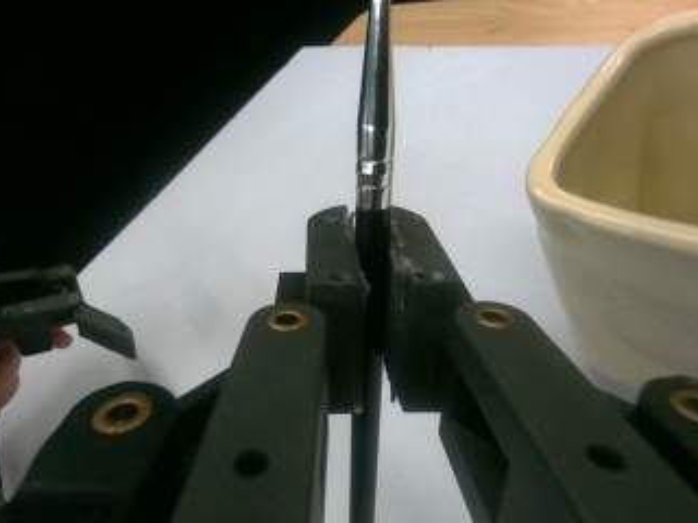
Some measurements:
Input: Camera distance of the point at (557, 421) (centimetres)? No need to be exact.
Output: Somewhere near 6 centimetres.
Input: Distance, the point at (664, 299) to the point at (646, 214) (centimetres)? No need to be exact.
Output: Around 9 centimetres.
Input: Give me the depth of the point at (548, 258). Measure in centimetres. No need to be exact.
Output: That's 15 centimetres.
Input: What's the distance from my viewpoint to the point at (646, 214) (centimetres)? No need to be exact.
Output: Maybe 20 centimetres.
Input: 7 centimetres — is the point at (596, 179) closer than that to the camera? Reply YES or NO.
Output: NO
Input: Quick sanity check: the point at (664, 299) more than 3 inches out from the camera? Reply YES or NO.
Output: YES
